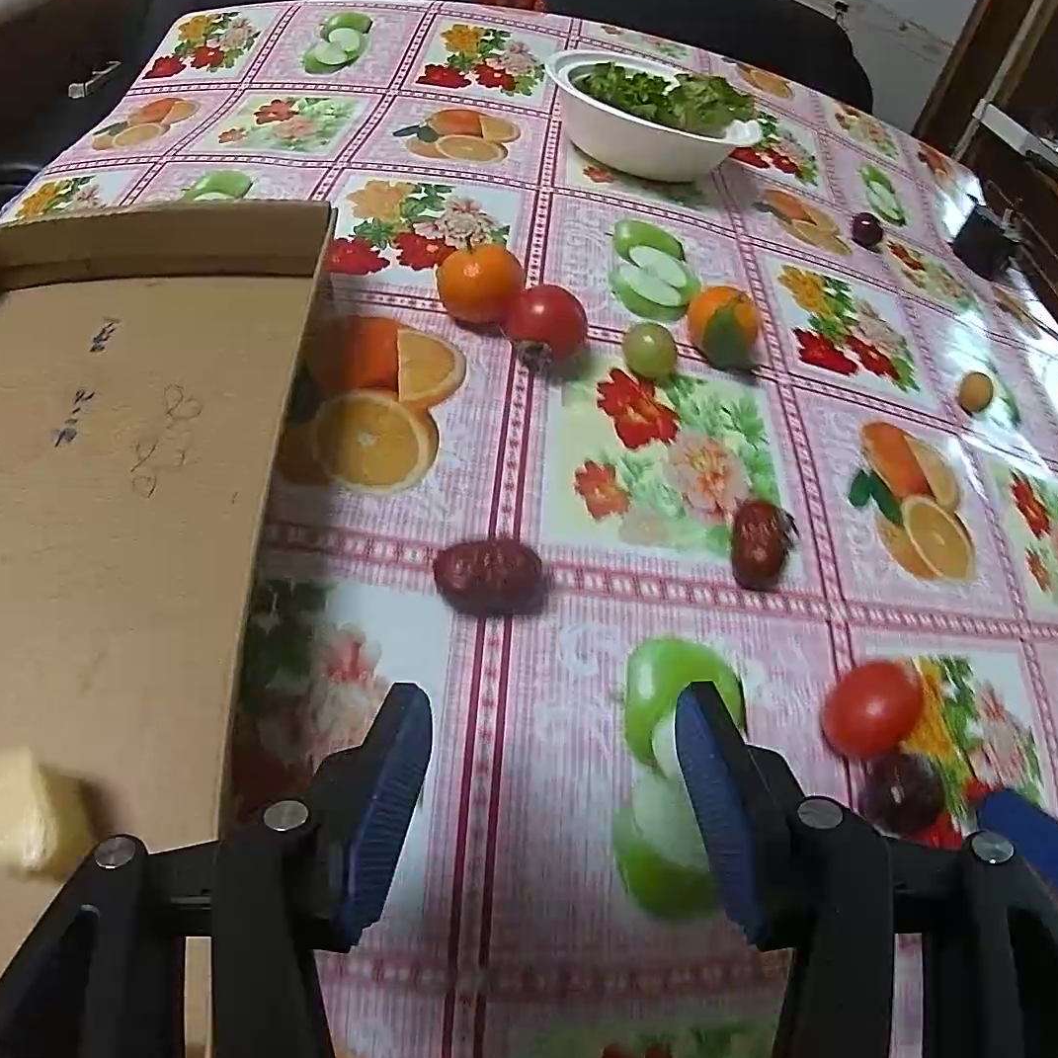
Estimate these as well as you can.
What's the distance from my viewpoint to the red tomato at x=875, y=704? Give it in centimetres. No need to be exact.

16 cm

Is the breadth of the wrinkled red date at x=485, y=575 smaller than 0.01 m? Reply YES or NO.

NO

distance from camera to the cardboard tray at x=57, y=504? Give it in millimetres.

157 mm

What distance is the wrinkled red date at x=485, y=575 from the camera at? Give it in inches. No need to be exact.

7 in

